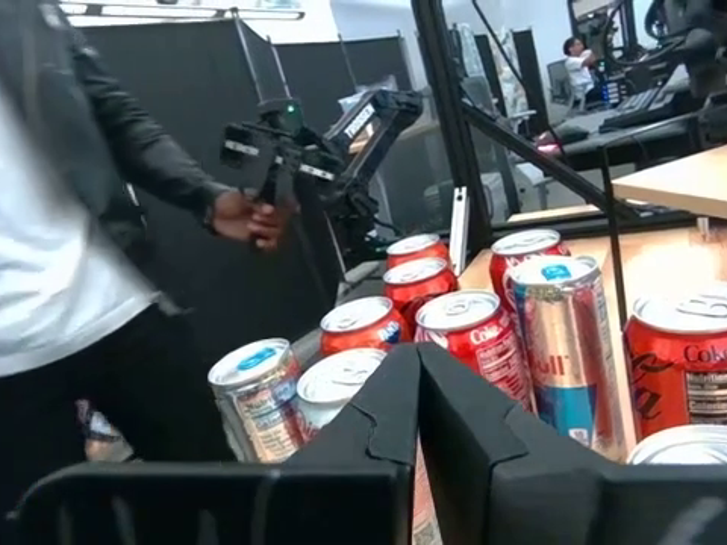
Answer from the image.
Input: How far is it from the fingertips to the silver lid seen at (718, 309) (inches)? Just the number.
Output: 7.6
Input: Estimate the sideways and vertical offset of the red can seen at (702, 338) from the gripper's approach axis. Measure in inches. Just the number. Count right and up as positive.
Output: [5.4, -1.9]
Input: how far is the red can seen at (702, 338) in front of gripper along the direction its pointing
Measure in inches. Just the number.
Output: 4.0
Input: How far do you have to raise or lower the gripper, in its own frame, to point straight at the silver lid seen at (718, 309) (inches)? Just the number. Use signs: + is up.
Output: -1.6
